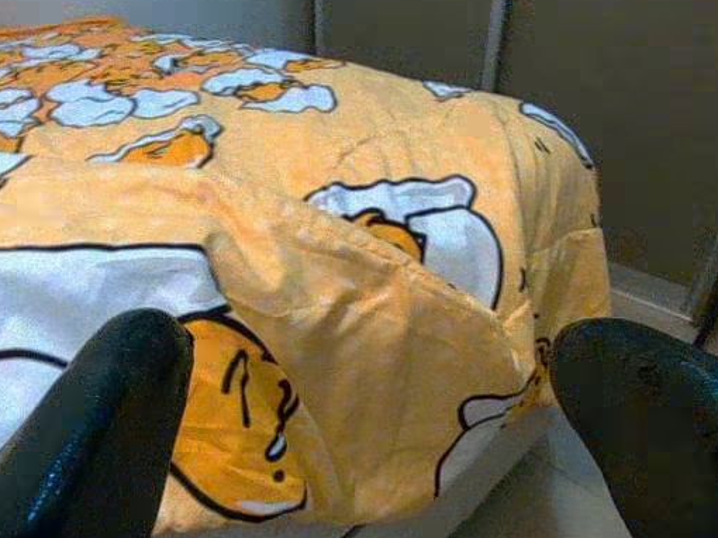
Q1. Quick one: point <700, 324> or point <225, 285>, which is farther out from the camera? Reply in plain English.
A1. Between point <225, 285> and point <700, 324>, the one lying at greater depth is point <700, 324>.

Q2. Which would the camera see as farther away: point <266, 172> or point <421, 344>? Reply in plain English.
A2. Of point <266, 172> and point <421, 344>, the camera is farther from point <266, 172>.

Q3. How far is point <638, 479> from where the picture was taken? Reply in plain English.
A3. Point <638, 479> is at a depth of 8.3 cm.

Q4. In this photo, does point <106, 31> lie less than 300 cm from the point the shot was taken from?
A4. Yep.

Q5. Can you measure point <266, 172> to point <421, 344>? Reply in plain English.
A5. The straight-line distance between point <266, 172> and point <421, 344> is 21.8 cm.

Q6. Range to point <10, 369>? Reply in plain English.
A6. The distance between the lens and point <10, 369> is 32.1 cm.

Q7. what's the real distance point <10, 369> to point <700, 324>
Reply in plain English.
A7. The straight-line distance between point <10, 369> and point <700, 324> is 137.7 cm.

